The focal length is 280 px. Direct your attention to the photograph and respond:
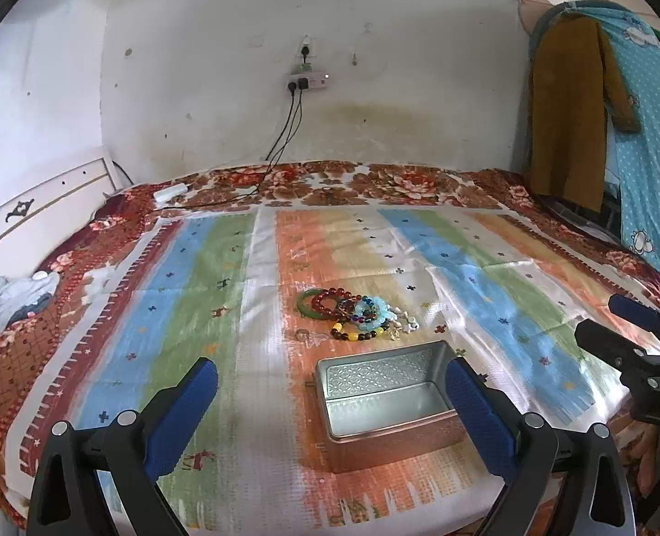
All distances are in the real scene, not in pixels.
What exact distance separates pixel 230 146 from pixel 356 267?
87.7 cm

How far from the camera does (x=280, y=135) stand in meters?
1.08

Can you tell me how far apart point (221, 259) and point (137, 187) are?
78.1 centimetres

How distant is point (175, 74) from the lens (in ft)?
2.84

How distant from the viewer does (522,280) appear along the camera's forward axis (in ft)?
1.74

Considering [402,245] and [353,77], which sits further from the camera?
[353,77]

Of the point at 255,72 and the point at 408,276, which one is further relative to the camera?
the point at 255,72

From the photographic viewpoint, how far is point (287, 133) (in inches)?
42.71

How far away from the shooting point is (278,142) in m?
1.10

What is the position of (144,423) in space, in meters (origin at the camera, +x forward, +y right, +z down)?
(0.061, -0.056, 0.045)

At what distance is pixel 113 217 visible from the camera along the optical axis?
80.8cm

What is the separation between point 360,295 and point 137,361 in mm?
375

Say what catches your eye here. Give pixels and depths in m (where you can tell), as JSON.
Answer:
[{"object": "floral blanket", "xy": [371, 182], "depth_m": 1.084}, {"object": "white charger", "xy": [169, 191], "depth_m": 0.980}, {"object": "wall socket", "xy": [312, 77], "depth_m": 0.949}, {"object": "white headboard", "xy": [29, 210]}]

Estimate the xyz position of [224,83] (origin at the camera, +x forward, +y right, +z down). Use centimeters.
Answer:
(93.4, -44.0, -77.8)

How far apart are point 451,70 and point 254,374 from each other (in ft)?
4.68

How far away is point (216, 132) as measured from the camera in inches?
40.75

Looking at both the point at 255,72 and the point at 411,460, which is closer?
the point at 411,460

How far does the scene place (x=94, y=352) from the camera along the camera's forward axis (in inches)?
12.18
